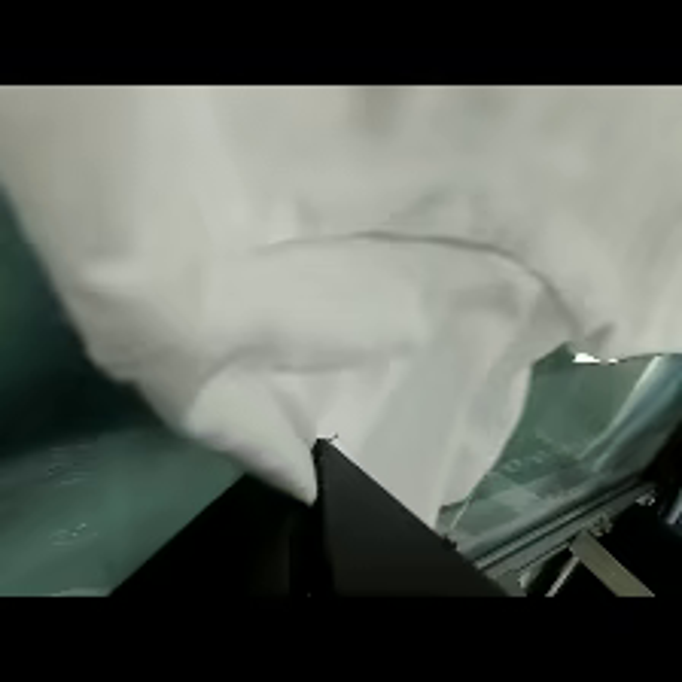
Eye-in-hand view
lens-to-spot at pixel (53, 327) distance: 122 millimetres.
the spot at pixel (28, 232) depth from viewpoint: 110 millimetres.
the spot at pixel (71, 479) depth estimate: 148 millimetres.
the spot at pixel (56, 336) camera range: 124 millimetres.
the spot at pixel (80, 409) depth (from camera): 138 millimetres.
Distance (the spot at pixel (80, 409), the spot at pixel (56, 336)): 19 millimetres.
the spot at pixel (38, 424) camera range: 133 millimetres.
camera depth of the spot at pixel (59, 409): 134 millimetres.
